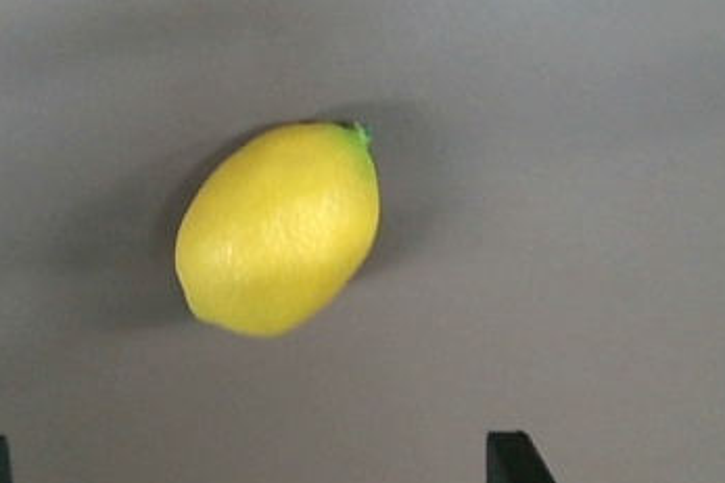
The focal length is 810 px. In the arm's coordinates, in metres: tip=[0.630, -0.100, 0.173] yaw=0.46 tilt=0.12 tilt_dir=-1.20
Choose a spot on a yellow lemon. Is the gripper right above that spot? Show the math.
Yellow lemon: pixel (278, 228)
Spot straight below the gripper: (272, 242)
Gap right in the image ≈ 0.002 m
Gap up in the image ≈ 0.004 m
Image right, in the arm's axes = (cos(yaw), sin(yaw)) = (cos(0.46), sin(0.46)) = (0.896, 0.444)
Image up, in the arm's axes = (-sin(yaw), cos(yaw)) = (-0.444, 0.896)
Move = gap right × image right + gap up × image up = 0.002 × (0.896, 0.444) + 0.004 × (-0.444, 0.896) = (0.000, 0.004) m
New position = tip + move = (0.630, -0.100) + (0.000, 0.004) = (0.630, -0.096) m
Length of the move = √(0.000² + 0.004²) = 0.004 m
Lined up (within 0.02 m)? 0.004 < 0.02, so yes
